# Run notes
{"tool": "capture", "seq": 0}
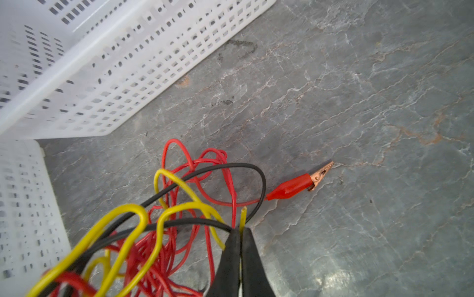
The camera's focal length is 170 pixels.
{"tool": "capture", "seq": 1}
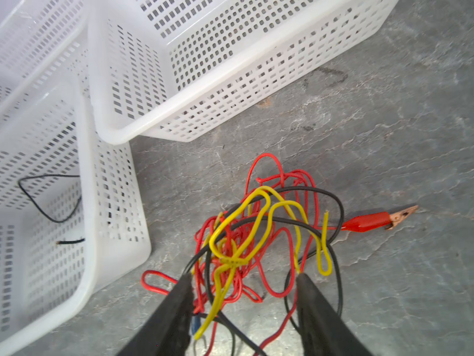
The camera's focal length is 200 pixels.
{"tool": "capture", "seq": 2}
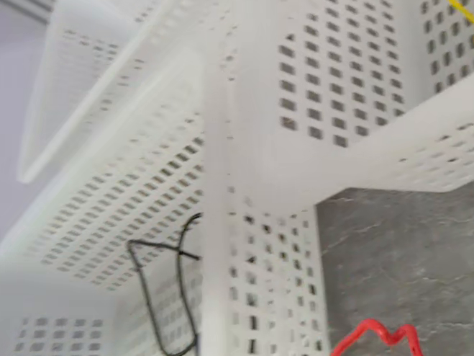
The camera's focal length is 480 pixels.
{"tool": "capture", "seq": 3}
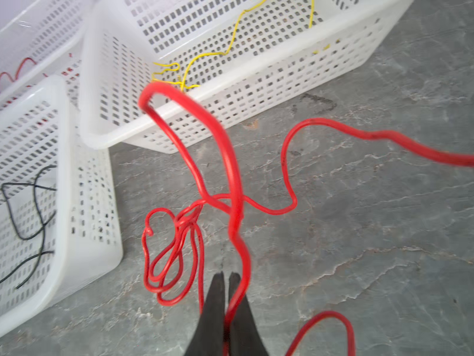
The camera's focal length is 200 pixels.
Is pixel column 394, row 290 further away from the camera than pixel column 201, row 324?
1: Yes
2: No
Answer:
1
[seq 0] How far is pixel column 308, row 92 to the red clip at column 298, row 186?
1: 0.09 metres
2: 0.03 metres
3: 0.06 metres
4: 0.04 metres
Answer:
1
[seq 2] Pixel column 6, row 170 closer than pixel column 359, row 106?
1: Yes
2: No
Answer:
2
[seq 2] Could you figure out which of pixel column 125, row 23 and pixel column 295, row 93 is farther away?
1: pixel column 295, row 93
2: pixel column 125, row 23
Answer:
2
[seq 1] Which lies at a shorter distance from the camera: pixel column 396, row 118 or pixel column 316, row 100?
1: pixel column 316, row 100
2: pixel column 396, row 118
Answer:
2
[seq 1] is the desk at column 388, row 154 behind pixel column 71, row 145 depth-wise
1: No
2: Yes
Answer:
1
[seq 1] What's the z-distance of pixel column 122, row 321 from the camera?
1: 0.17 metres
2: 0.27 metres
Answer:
2
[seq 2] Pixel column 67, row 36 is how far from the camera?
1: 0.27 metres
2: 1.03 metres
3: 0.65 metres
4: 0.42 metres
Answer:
3
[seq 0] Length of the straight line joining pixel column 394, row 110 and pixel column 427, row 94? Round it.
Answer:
0.03 metres.
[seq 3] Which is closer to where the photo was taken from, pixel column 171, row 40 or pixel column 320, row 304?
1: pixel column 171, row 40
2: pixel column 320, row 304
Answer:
2
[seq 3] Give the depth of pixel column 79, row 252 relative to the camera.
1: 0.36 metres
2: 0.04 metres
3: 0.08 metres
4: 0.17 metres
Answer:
4
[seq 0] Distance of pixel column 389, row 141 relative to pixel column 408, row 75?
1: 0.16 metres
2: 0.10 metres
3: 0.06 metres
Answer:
3
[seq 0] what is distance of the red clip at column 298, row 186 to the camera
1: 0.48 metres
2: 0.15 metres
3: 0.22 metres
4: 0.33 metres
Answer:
2
